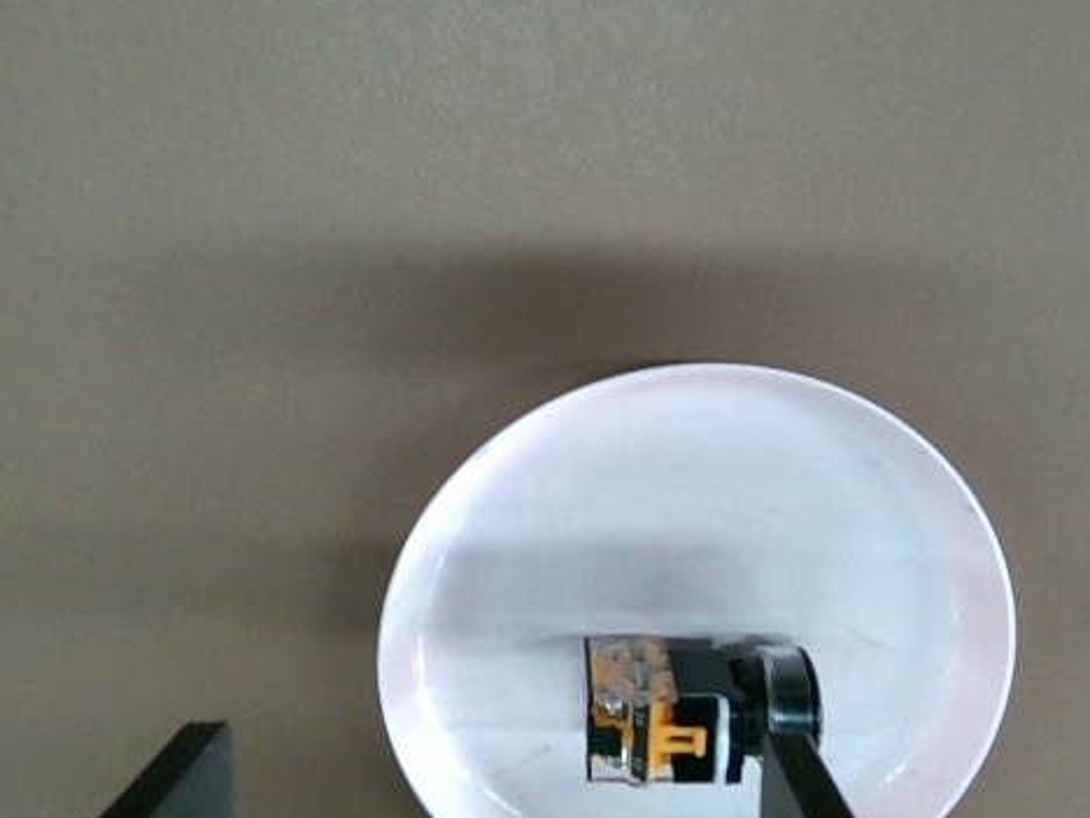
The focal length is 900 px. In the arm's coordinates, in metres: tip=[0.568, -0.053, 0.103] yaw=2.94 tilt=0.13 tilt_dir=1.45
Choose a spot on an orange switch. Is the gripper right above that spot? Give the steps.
Orange switch: at (681, 718)
Going straight down, the gripper lands at: (520, 539)
Error right in the image ≈ 0.044 m
Error up in the image ≈ -0.041 m
Image right, in the arm's axes = (cos(yaw), sin(yaw)) = (cos(2.94), sin(2.94)) = (-0.980, 0.200)
Image up, in the arm's axes = (-sin(yaw), cos(yaw)) = (-0.200, -0.980)
Move = error right × image right + error up × image up = 0.044 × (-0.980, 0.200) + (-0.041) × (-0.200, -0.980) = (-0.035, 0.049) m
Goal = tip + move = (0.568, -0.053) + (-0.035, 0.049) = (0.533, -0.004) m
Length of the move = √((-0.035)² + 0.049²) = 0.060 m
Lined up (within 0.02 m)? 0.060 ≥ 0.02, so no
